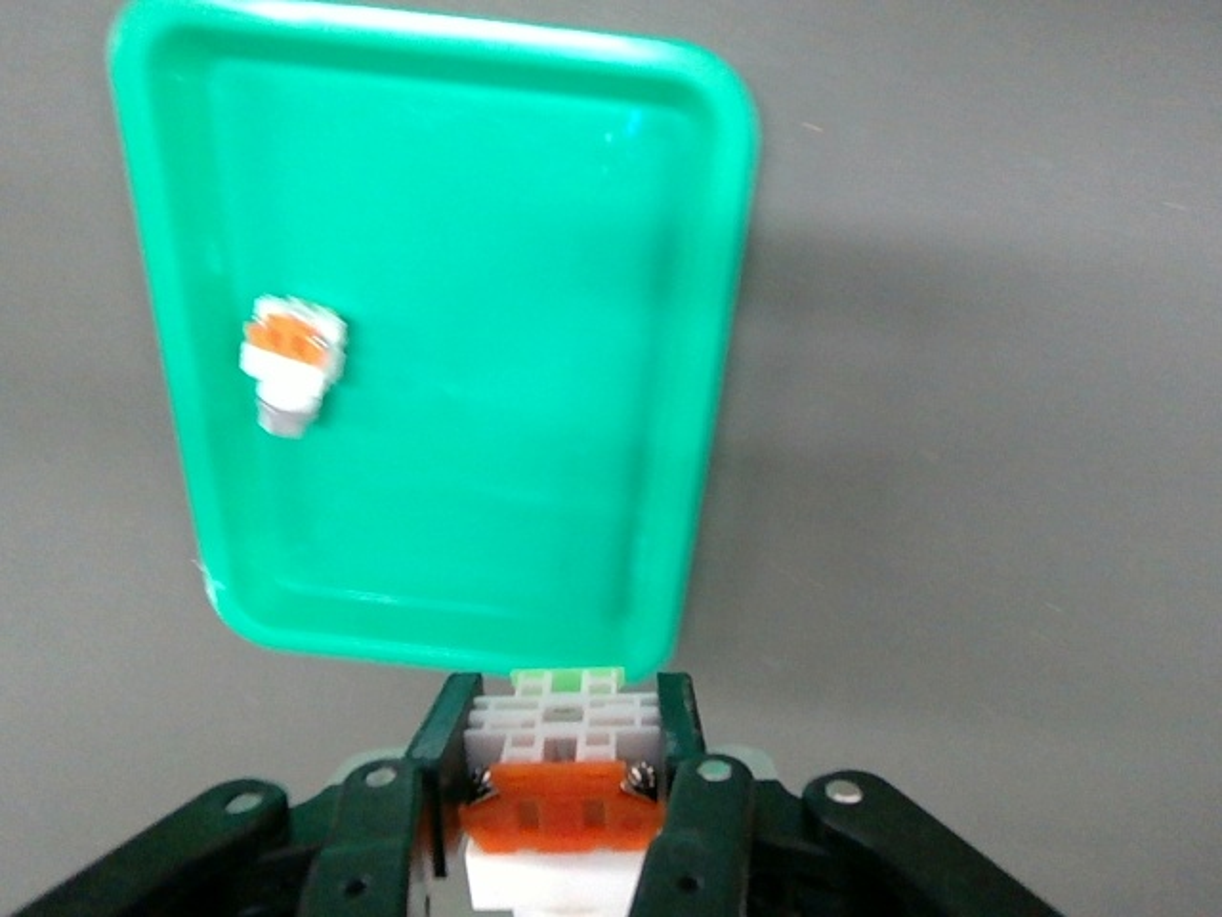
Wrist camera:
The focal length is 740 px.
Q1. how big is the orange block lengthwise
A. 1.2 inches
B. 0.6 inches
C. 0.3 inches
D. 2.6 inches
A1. D. 2.6 inches

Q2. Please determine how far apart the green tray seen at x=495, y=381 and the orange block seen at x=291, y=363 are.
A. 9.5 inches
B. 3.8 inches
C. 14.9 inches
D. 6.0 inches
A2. B. 3.8 inches

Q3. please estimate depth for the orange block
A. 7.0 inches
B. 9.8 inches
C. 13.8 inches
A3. C. 13.8 inches

